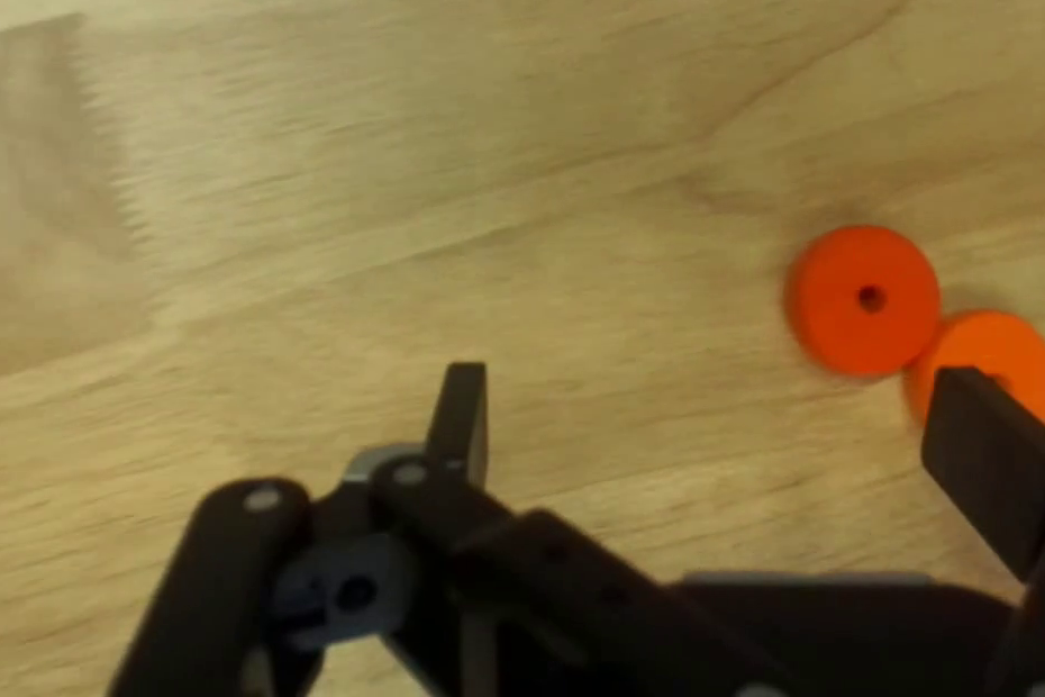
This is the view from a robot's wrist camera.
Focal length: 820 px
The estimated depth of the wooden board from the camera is 20 centimeters.
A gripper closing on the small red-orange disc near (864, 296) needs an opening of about 4 centimeters.
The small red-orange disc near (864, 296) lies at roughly 21 centimeters from the camera.
